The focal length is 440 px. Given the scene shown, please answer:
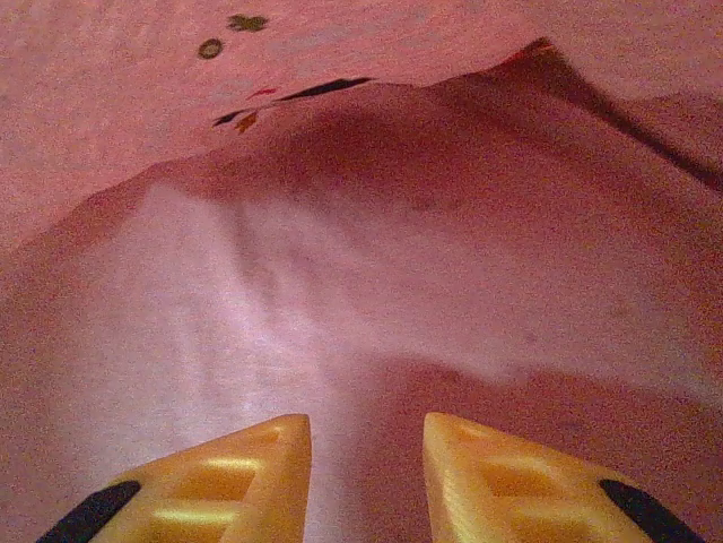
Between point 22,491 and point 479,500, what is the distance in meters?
0.16

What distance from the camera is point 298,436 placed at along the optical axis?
8.1 cm

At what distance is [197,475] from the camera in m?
0.07

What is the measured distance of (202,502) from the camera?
0.06m

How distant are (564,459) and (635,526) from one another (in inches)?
0.64

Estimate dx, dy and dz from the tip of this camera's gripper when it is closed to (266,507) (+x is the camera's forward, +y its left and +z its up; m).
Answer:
(-0.035, 0.014, 0.003)

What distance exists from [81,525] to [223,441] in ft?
0.08

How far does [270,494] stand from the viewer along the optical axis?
0.06m

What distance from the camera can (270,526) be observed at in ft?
0.19

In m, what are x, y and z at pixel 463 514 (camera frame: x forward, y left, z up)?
(0.061, -0.014, -0.034)

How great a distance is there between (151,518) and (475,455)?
4.8 cm

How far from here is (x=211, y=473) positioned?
71 mm

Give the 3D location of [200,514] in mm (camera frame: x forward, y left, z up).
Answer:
(57, 22, -32)

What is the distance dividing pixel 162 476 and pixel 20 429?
4.89 inches

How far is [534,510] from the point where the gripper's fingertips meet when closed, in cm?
4.2

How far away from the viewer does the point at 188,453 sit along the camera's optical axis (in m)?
0.07

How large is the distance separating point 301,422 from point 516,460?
4.0cm

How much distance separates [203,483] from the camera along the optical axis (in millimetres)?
71

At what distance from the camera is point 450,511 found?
2.69 inches

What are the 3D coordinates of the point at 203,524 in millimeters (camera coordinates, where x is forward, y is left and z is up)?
(58, 21, -34)
